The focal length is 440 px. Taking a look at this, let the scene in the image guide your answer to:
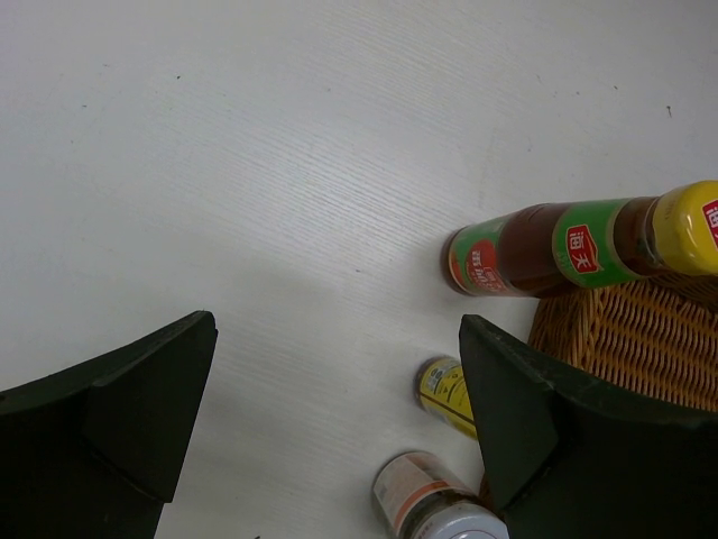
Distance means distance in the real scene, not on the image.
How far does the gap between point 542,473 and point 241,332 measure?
0.245m

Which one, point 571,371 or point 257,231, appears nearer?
point 571,371

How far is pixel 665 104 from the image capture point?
14.71 inches

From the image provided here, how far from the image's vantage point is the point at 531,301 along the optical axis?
0.344 m

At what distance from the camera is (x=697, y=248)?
0.488 ft

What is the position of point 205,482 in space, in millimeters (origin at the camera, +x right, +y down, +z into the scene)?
(-97, 140, 293)

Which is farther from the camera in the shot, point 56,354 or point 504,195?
point 504,195

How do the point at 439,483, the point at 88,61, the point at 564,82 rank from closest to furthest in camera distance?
the point at 439,483, the point at 88,61, the point at 564,82

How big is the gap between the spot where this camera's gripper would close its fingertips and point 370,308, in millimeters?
171

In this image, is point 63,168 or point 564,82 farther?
point 564,82

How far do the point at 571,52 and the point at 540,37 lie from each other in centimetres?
3.0

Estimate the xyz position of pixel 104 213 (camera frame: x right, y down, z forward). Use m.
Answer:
(-0.162, -0.039, 0.289)

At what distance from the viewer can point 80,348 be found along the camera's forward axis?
0.283 meters

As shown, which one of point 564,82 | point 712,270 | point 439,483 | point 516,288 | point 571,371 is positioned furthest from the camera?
point 564,82

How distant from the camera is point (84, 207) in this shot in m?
0.287

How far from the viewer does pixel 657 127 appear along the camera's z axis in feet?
1.218

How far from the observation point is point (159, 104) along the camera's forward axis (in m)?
0.298

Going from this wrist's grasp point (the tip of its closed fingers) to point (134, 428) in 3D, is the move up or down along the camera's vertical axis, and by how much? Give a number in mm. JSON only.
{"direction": "down", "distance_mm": 18}

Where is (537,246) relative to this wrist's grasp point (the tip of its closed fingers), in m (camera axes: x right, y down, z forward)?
(0.099, -0.030, 0.070)

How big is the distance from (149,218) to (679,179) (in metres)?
0.426

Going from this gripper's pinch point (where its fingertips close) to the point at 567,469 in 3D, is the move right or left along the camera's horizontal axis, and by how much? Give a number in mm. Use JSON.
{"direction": "right", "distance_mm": 42}

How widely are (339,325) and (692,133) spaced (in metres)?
0.349

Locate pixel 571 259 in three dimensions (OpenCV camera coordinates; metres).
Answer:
(0.101, -0.006, 0.200)

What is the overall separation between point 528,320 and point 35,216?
14.02 inches

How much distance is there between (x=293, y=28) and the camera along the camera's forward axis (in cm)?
31.7

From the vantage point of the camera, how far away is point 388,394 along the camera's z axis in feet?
1.046

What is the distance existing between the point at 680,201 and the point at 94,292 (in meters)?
0.315
